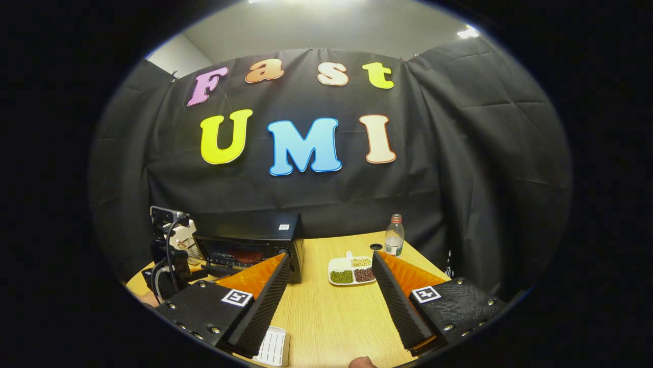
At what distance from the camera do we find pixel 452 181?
0.654 meters

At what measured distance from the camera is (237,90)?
2.125 feet

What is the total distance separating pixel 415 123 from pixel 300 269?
0.938m

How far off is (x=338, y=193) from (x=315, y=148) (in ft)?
0.824

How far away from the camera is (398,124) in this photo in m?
0.747

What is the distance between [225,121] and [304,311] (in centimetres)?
93.4

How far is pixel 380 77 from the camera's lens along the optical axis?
29.05 inches

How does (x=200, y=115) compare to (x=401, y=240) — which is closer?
(x=401, y=240)

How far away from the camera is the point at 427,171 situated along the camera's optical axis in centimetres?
76.4

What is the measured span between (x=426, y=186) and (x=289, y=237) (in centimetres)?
74.5

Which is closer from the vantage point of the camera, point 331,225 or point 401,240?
point 401,240

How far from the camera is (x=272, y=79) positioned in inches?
26.17

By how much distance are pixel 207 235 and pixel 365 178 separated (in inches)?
26.60

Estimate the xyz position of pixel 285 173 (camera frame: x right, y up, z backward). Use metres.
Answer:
(-0.185, 0.067, -0.706)

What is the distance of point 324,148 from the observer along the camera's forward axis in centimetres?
71.3

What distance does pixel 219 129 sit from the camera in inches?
25.83

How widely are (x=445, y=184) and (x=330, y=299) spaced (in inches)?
31.23

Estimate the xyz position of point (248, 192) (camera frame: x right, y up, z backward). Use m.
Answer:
(-0.368, -0.029, -0.701)

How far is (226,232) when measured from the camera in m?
0.400

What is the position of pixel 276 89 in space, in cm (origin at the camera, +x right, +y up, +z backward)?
(-26.2, 56.4, -67.3)
